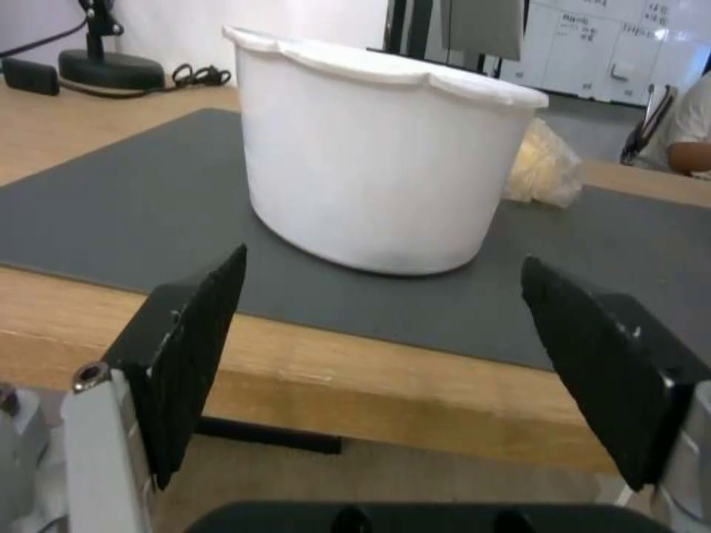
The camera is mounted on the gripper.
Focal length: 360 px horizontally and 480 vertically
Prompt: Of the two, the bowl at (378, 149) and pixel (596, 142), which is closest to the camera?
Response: The bowl at (378, 149) is closest.

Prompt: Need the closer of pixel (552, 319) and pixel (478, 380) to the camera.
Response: Pixel (552, 319) is in front.

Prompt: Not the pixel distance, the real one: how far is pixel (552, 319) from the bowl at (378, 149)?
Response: They're about 10.8 centimetres apart.

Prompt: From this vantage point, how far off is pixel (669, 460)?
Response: Estimated at 7.7 centimetres.

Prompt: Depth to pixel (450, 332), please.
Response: The depth is 19.3 centimetres.

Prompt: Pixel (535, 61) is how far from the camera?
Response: I'd say 257.5 centimetres.

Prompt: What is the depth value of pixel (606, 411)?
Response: 9.0 centimetres or so.

